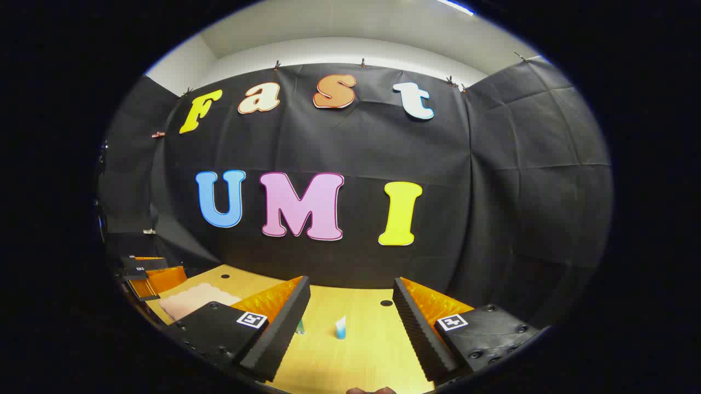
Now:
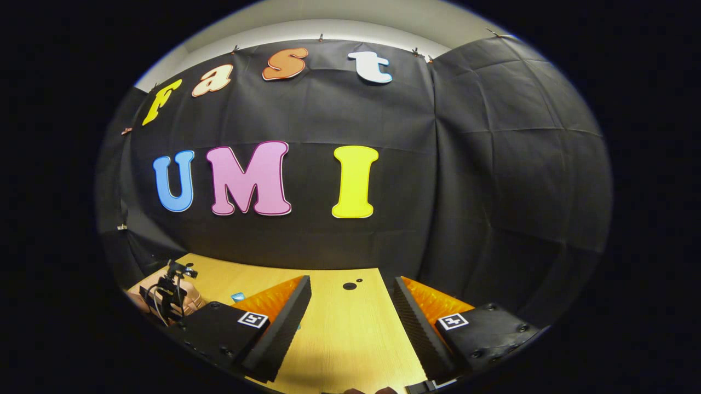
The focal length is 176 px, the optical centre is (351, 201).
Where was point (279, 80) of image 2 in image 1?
[330, 109]
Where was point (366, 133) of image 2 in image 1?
[412, 169]
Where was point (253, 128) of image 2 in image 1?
[308, 157]
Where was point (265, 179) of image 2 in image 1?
[321, 207]
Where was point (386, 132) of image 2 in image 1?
[429, 168]
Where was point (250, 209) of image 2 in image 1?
[302, 233]
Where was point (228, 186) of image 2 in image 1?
[282, 211]
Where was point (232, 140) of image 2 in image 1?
[287, 167]
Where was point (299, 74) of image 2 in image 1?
[350, 105]
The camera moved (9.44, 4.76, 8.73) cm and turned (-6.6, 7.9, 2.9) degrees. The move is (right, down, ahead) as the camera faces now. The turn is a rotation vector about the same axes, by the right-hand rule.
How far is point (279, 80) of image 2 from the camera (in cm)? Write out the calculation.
Same point in image 1: (330, 109)
Lens distortion: too large to triangulate
Estimated depth ≈ 52.0 cm
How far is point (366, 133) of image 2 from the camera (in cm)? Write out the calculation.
Same point in image 1: (412, 169)
Lens distortion: too large to triangulate
Estimated depth ≈ 62.5 cm
